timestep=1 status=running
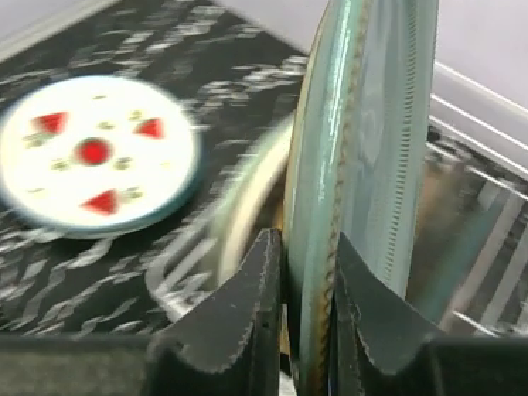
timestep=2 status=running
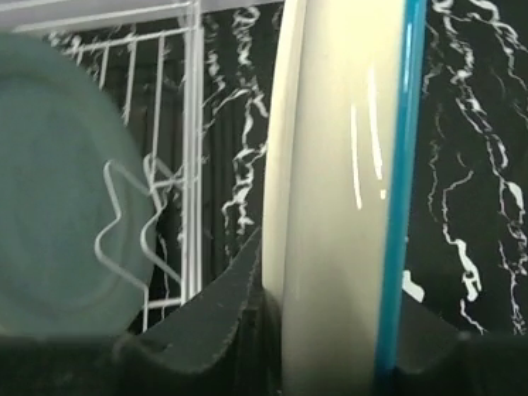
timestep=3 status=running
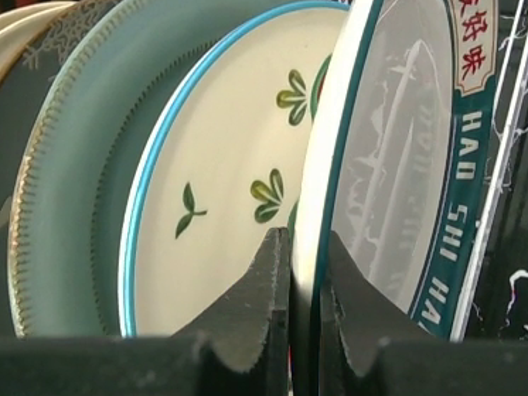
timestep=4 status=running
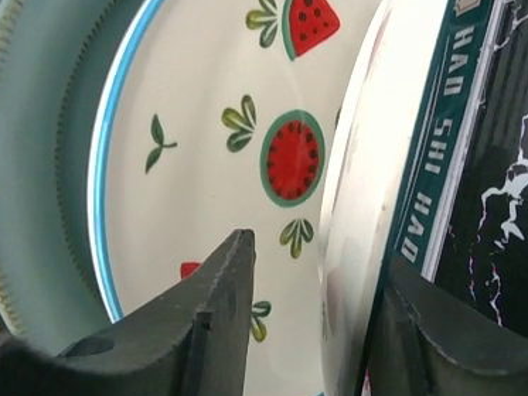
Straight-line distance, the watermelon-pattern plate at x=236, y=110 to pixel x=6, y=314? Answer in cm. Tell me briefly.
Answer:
Around 10.1 centimetres.
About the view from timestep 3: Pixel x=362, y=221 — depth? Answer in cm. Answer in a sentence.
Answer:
It's roughly 18.2 centimetres from the lens.
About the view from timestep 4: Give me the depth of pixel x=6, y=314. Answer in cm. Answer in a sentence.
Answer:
The camera is 16.8 centimetres from pixel x=6, y=314.
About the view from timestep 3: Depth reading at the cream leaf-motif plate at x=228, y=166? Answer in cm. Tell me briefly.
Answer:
About 20.4 centimetres.
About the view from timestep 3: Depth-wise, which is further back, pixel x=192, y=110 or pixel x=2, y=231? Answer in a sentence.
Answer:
My answer is pixel x=2, y=231.
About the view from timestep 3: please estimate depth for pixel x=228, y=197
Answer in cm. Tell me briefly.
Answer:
Around 20.6 centimetres.
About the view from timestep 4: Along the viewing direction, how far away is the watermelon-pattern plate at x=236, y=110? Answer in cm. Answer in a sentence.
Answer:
I'd estimate 20.8 centimetres.
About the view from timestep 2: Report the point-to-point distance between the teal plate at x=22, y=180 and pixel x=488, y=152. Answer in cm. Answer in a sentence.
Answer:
I'd say 37.4 centimetres.
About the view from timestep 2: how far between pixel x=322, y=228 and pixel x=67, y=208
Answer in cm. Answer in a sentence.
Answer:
That's roughly 34.5 centimetres.
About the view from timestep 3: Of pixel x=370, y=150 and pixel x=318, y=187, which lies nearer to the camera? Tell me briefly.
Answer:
Looks like pixel x=318, y=187.
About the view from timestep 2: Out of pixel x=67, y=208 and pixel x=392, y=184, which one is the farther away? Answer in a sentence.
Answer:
That would be pixel x=67, y=208.
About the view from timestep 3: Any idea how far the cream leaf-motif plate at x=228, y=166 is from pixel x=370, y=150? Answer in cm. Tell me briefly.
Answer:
5.4 centimetres or so.
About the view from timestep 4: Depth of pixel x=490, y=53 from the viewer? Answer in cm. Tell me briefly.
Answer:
32.4 centimetres.
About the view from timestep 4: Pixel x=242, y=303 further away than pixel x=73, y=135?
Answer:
no
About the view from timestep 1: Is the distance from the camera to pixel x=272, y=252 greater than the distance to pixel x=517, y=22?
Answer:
no
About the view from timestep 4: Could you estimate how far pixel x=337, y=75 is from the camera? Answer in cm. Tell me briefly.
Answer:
Around 24.7 centimetres.
